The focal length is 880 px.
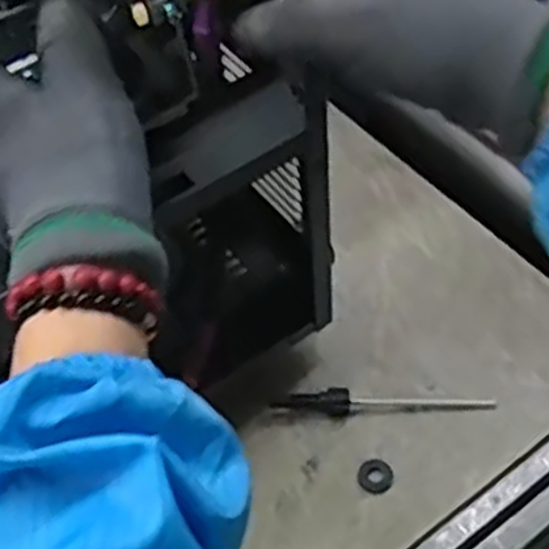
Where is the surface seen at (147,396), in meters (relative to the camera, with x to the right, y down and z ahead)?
(-0.041, 0.040, 0.281)

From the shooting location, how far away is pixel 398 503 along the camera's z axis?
0.541 metres

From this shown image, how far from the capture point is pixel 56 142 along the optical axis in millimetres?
320

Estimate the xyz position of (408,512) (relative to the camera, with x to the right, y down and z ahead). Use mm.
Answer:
(83, 148, 537)

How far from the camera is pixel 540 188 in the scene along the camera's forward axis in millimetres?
355

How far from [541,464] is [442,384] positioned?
8.2cm

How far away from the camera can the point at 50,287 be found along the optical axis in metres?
0.303

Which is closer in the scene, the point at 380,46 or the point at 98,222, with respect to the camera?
the point at 98,222

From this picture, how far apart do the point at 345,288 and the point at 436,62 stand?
318 mm

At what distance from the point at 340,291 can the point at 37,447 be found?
405 millimetres

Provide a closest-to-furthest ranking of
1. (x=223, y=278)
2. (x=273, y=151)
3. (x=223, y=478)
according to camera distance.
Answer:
(x=223, y=478)
(x=273, y=151)
(x=223, y=278)

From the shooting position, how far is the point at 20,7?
368mm

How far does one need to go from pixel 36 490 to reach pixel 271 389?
0.335 meters

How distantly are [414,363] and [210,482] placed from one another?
1.068 feet

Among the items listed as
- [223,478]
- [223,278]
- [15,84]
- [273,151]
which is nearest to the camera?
[223,478]

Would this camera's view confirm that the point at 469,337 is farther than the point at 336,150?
No

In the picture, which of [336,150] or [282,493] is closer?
[282,493]

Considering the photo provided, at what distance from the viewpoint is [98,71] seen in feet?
1.098

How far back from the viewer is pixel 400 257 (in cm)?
67.0

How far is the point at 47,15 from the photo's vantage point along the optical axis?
360 millimetres

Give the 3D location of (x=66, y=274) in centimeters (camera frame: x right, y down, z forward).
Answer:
(-7.3, 0.0, 30.5)

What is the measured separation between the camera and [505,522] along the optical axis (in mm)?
545

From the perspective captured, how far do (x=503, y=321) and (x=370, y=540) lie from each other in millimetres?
190
